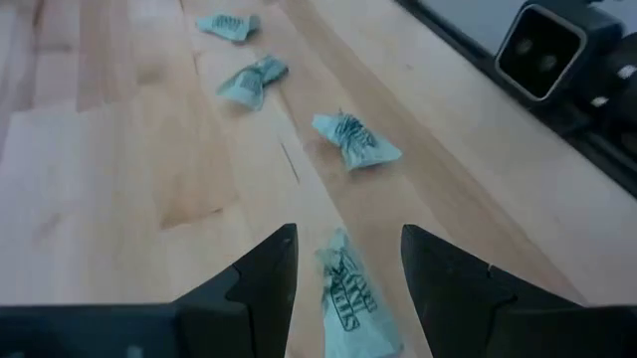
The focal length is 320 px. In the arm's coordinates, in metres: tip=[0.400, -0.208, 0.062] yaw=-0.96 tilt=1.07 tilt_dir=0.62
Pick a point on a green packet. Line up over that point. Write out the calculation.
Green packet: at (233, 28)
Where the gripper would land: (347, 282)
Gap right in the picture ≈ -0.084 m
Gap up in the picture ≈ 0.217 m
Picture right, in the arm's axes = (cos(yaw), sin(yaw)) = (cos(-0.96), sin(-0.96)) = (0.574, -0.819)
Picture up, in the arm's axes = (-sin(yaw), cos(yaw)) = (0.819, 0.574)
Move = gap right × picture right + gap up × picture up = -0.084 × (0.574, -0.819) + 0.217 × (0.819, 0.574) = (0.130, 0.193) m
New position = tip + move = (0.400, -0.208) + (0.130, 0.193) = (0.530, -0.015) m
Distance to move = √(0.130² + 0.193²) = 0.233 m
Lined up before the move (within 0.02 m)? 0.233 ≥ 0.02, so no
